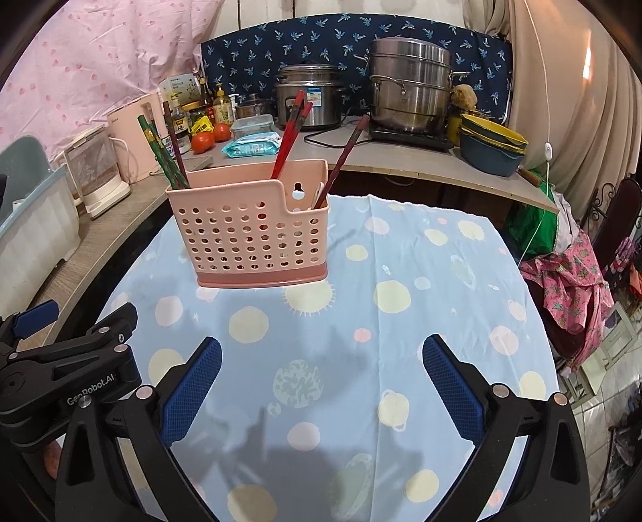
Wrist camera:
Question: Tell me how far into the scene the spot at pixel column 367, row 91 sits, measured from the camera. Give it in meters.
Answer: 0.90

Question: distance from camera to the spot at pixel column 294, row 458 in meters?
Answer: 0.18

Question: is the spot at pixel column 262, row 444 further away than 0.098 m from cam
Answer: Yes

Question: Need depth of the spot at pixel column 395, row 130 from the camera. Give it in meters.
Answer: 0.68

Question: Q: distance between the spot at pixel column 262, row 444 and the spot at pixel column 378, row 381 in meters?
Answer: 0.13

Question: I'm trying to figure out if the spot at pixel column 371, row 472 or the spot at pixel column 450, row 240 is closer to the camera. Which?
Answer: spot at pixel column 371, row 472

